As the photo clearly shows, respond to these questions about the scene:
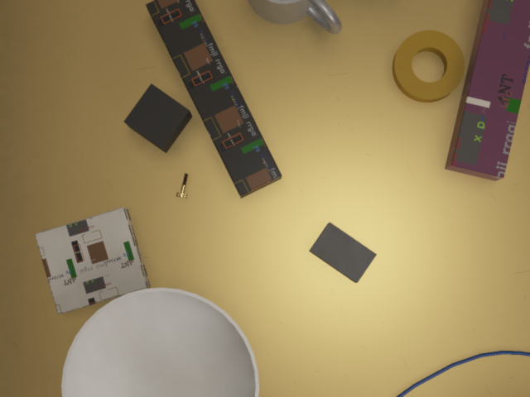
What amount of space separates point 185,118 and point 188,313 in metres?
0.174

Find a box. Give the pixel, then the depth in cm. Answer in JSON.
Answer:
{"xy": [92, 260], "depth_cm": 100.4}

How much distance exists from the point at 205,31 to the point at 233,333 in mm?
267

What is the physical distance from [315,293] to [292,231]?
0.197ft

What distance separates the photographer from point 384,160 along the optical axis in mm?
1039

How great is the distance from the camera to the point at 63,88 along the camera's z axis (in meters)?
1.043

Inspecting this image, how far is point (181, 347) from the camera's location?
3.361ft

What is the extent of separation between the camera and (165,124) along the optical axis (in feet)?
3.278

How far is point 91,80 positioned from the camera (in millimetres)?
1043

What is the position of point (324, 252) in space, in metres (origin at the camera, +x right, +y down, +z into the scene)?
(0.052, 0.048, 1.000)

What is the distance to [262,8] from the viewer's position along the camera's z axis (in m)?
1.008

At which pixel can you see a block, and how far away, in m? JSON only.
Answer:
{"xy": [343, 252], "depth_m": 1.000}

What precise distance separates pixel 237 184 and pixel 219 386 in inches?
7.22

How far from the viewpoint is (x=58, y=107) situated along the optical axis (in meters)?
1.042

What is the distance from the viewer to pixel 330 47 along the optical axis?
1.046m

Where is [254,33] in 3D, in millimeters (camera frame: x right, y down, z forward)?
(-10, -152, 1046)
